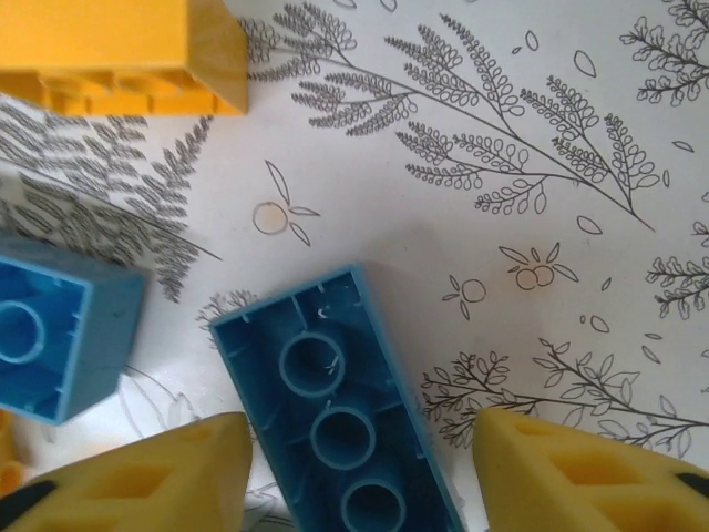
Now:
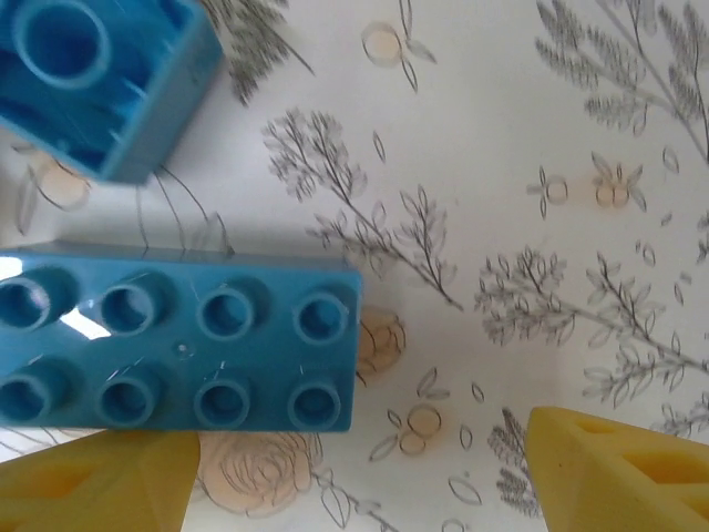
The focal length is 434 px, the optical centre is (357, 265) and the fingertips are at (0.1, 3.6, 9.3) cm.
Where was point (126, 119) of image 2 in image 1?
[63, 374]
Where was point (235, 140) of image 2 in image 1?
[176, 330]
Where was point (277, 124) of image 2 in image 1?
[205, 309]
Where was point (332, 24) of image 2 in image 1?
[225, 217]
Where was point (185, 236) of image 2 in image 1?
[163, 418]
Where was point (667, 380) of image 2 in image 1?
[671, 447]
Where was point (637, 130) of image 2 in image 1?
[540, 209]
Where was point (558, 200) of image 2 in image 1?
[478, 298]
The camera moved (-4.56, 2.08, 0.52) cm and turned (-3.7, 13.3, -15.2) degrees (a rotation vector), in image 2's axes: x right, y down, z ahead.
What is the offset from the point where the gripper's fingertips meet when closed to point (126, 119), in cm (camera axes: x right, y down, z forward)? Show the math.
Same point in image 1: (63, 374)
Lens distortion: small
Without the rotation = (63, 374) rotated by (3.7, -13.3, 15.2) degrees = (-131, 253)
Parallax in x = -131 − 126 = -257 px
Pixels from centre = -131 − 357 = -488 px
Depth = (focal length × move right − pixels from centre × move ahead) / parallax = (434 × (-4.56) − (-488) × 0.52) / (-257) = (-1979.04 − (-253.76)) / (-257) = -1725.28 / (-257) = 6.7 cm
Right of the camera = (x − centre x) × depth / focal length = (126 − 357) × 6.7 / 434 = -3.6 cm
Down from the camera = (y − centre y) × depth / focal length = (119 − 265) × 6.7 / 434 = -2.3 cm
From the fingertips = (right, down, depth) − fingertips = (-3.6, -2.3, 6.7) − (0.1, 3.6, 9.3) = (-3.7, -5.9, -2.6) cm
Would closing now pinch that exact spot? no
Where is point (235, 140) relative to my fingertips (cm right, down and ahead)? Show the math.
Same point in image 1: (176, 330)
Lens distortion: small
Without the rotation = (176, 330) rotated by (3.7, -13.3, 15.2) degrees = (36, 238)
Parallax in x = 36 − 235 = -199 px
Pixels from centre = 36 − 357 = -321 px
Depth = (focal length × move right − pixels from centre × move ahead) / parallax = (434 × (-4.56) − (-321) × 0.52) / (-199) = (-1979.04 − (-166.92)) / (-199) = -1812.12 / (-199) = 9.1 cm
Right of the camera = (x − centre x) × depth / focal length = (235 − 357) × 9.1 / 434 = -2.6 cm
Down from the camera = (y − centre y) × depth / focal length = (140 − 265) × 9.1 / 434 = -2.6 cm
From the fingertips = (right, down, depth) − fingertips = (-2.6, -2.6, 9.1) − (0.1, 3.6, 9.3) = (-2.7, -6.2, -0.2) cm
Would closing now pinch that exact spot? no
